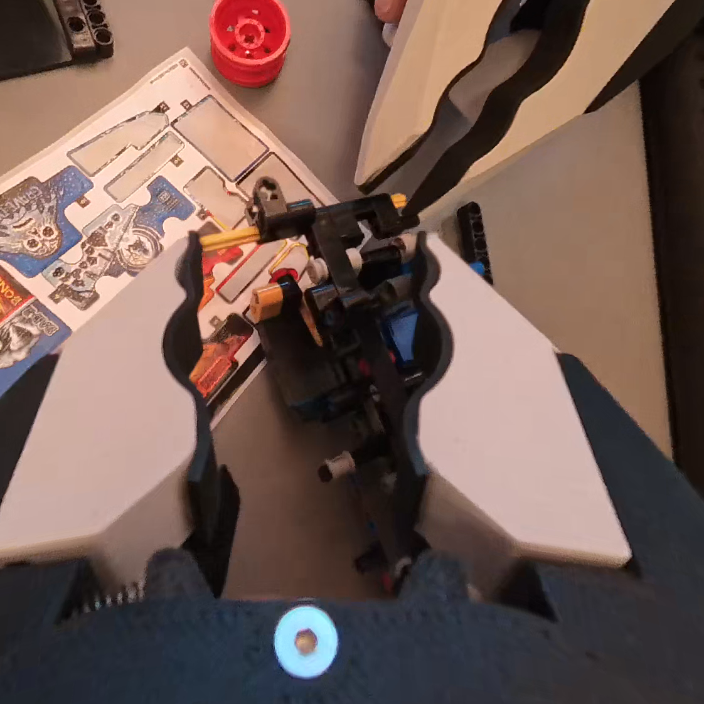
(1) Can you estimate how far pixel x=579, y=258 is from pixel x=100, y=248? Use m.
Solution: I'd say 0.224 metres.
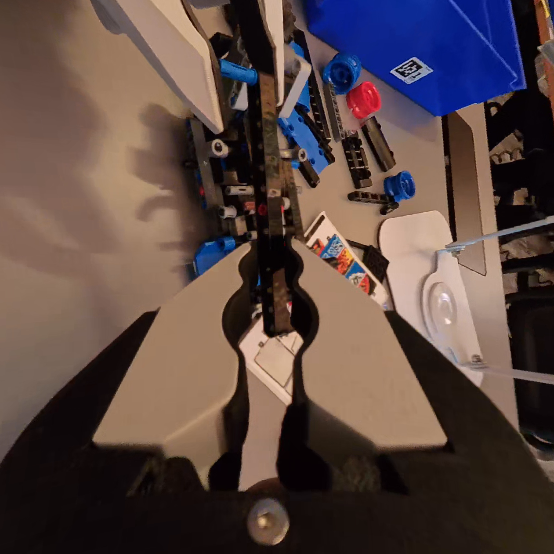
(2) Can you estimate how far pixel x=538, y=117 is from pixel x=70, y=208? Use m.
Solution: I'd say 2.262 metres.
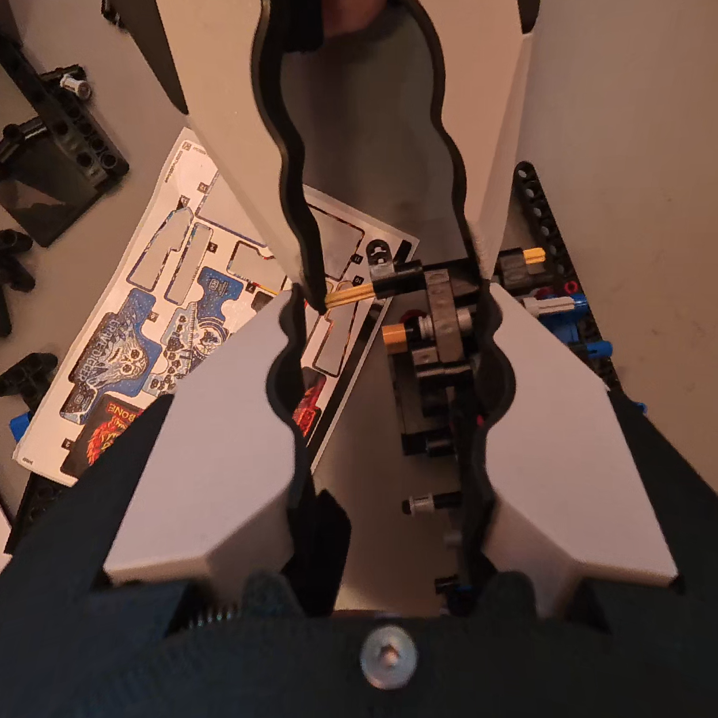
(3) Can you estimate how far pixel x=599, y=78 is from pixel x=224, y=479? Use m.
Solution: I'd say 0.208 metres.
